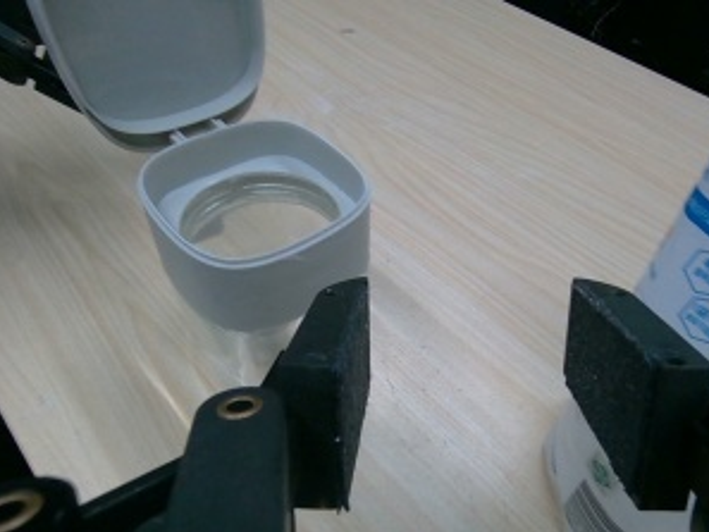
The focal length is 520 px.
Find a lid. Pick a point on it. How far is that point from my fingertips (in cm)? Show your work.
Where the fingertips would meet: pixel (465, 316), depth ~ 11.2 cm
Lid: pixel (156, 58), depth ~ 19.4 cm
Forward = object depth - fingertip depth = 19.4 - 11.2 = 8.2 cm
Right of the fingertips ~ -11.0 cm
Down from the fingertips ~ -9.2 cm
Straight-line distance = sqrt(forward**2 + right**2 + down**2) = sqrt(8.2**2 + (-11.0)**2 + (-9.2)**2) = 16.5 cm
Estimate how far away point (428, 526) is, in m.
0.217
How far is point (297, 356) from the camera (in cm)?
7.4
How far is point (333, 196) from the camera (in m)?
0.217
